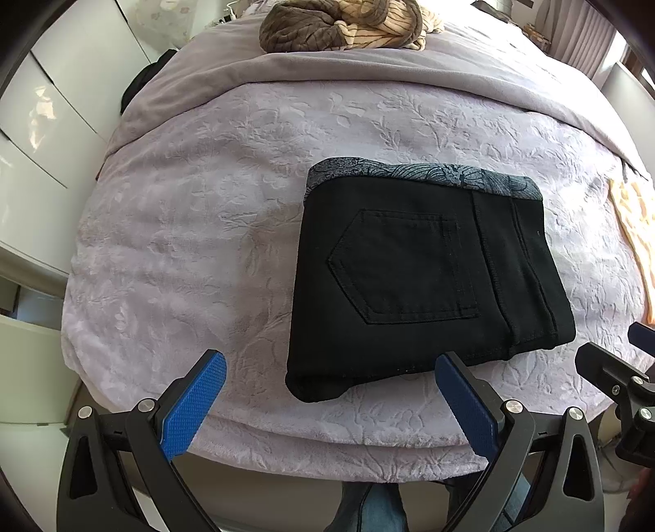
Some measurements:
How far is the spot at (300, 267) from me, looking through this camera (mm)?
The camera sees the spot at (300, 267) at a depth of 201 mm.

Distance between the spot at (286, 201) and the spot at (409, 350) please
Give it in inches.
The actual distance between the spot at (286, 201) and the spot at (409, 350) is close to 8.5 in.

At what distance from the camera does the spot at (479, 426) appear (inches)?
The spot at (479, 426) lies at roughly 2.6 in from the camera.

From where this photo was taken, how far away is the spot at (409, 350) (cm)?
From the viewpoint of this photo, the spot at (409, 350) is 17.0 cm away.

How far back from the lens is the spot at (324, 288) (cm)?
The spot at (324, 288) is at a depth of 18.7 cm.

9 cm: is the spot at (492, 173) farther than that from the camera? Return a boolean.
True

